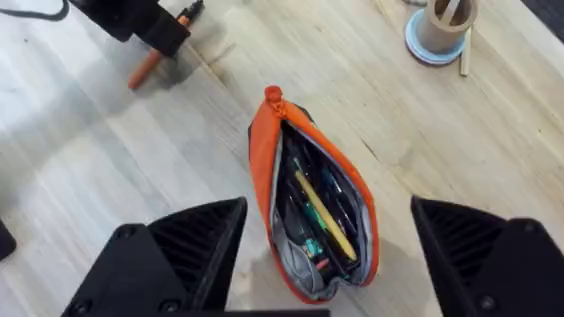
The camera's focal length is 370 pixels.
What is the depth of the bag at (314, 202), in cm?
38.3
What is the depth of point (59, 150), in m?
0.426
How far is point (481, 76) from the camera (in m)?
0.488
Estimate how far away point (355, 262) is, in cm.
39.2
